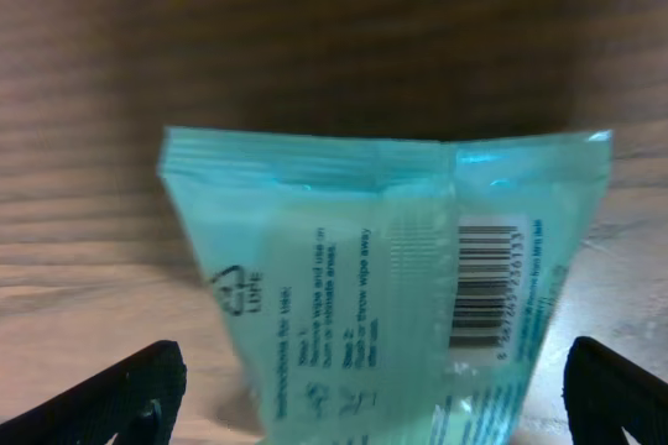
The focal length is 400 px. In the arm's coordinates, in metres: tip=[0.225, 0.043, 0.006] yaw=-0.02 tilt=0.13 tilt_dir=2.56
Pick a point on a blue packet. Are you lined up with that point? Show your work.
Blue packet: at (385, 247)
Where the gripper would land: (358, 317)
Error right in the picture ≈ 0.007 m
Error up in the picture ≈ 0.036 m
Picture right, in the arm's axes = (cos(yaw), sin(yaw)) = (cos(-0.02), sin(-0.02)) = (1.000, -0.020)
Picture up, in the arm's axes = (-sin(yaw), cos(yaw)) = (0.020, 1.000)
Move = error right * picture right + error up * picture up = 0.007 * (1.000, -0.020) + 0.036 * (0.020, 1.000) = (0.008, 0.036) m
Target = tip + move = (0.225, 0.043) + (0.008, 0.036) = (0.233, 0.079) m
Length of the move = sqrt(0.008^2 + 0.036^2) = 0.037 m
Lined up (within 0.02 m)? 0.037 >= 0.02, so no
